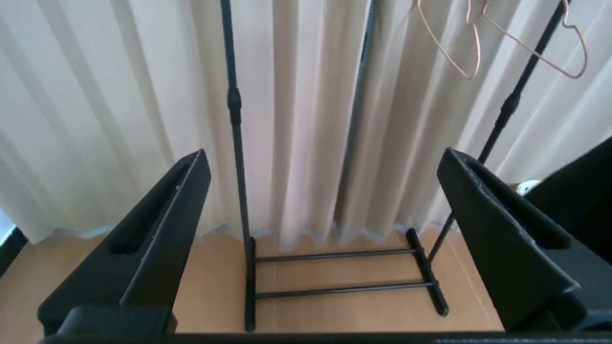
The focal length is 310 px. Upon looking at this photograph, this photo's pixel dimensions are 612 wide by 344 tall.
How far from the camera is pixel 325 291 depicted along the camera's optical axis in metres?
1.266

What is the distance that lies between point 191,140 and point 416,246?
1064mm

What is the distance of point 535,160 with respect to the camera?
1.234m

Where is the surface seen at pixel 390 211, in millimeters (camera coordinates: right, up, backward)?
(368, -172, -1344)

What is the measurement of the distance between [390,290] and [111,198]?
1201 mm

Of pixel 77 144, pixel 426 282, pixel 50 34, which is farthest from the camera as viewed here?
pixel 426 282

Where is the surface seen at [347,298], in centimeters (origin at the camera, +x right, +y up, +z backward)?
(17.3, -51.1, -125.8)

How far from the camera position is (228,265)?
1.343 meters

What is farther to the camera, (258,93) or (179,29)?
(258,93)

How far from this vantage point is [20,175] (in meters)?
1.155

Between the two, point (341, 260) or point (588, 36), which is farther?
point (341, 260)

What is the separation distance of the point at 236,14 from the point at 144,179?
734 millimetres

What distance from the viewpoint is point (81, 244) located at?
1405 mm

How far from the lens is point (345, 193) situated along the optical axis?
1263 millimetres

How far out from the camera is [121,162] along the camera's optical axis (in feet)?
3.755

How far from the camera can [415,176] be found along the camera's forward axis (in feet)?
4.316

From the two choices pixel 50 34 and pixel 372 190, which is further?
pixel 372 190

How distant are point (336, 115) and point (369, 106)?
0.110 meters

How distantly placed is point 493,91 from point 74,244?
179.9cm

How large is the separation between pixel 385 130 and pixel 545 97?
0.518 meters

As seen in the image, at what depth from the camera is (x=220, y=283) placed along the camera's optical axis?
1280 millimetres

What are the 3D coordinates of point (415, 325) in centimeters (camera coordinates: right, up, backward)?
(42.3, -58.8, -119.2)

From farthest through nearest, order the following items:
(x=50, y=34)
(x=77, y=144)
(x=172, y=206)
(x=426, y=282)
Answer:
(x=426, y=282), (x=77, y=144), (x=50, y=34), (x=172, y=206)
